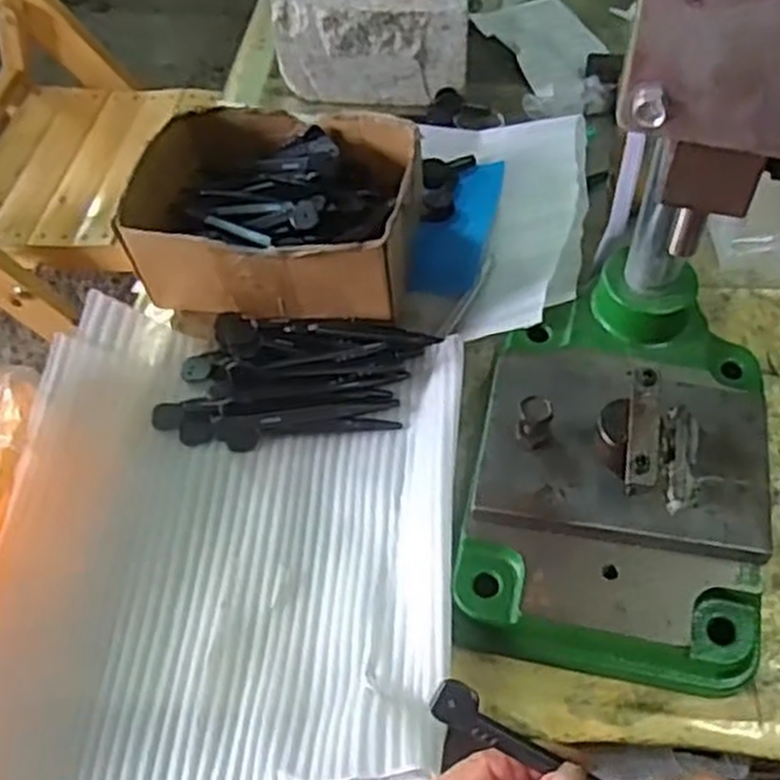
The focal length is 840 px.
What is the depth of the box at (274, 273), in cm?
53.1
